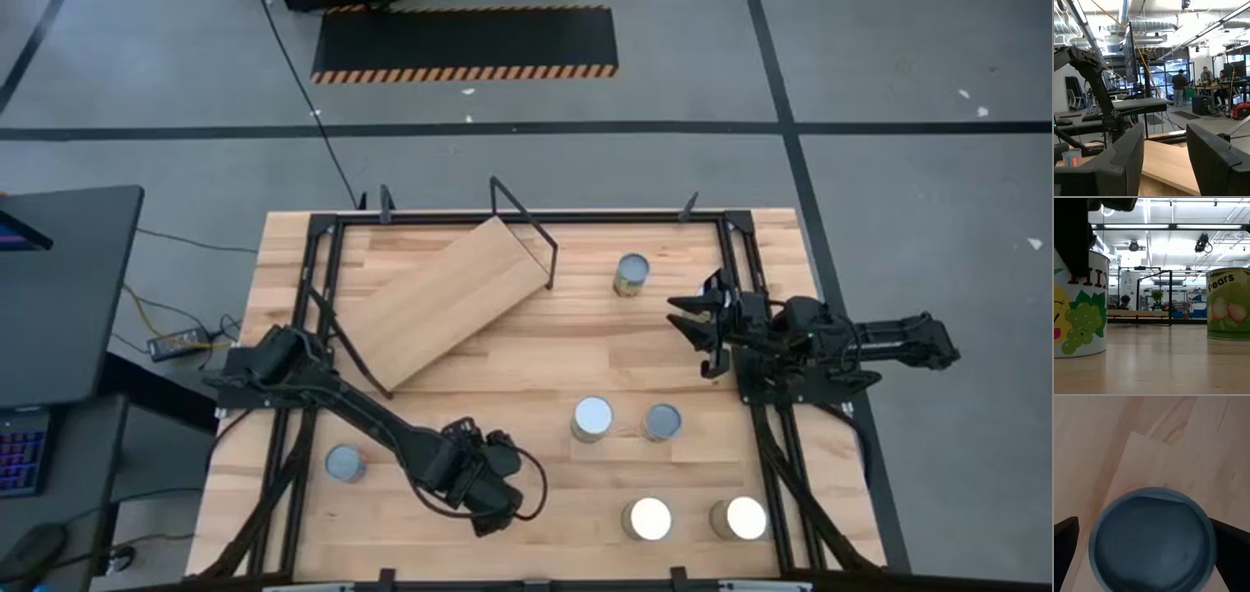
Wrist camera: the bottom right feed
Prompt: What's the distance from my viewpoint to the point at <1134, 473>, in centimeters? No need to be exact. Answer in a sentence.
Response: Seen from the camera, the point at <1134, 473> lies at a depth of 17 cm.

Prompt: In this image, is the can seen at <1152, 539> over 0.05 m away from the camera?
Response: yes

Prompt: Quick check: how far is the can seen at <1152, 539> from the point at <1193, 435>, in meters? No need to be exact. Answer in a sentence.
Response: The estimated distance from the point at <1193, 435> to the can seen at <1152, 539> is 0.12 m.

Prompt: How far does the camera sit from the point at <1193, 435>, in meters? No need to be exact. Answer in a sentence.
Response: The point at <1193, 435> has a depth from the camera of 0.18 m.

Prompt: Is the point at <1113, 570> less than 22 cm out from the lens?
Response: yes

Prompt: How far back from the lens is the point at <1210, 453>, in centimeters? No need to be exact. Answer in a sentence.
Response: Measured from the camera, the point at <1210, 453> is 18 cm away.

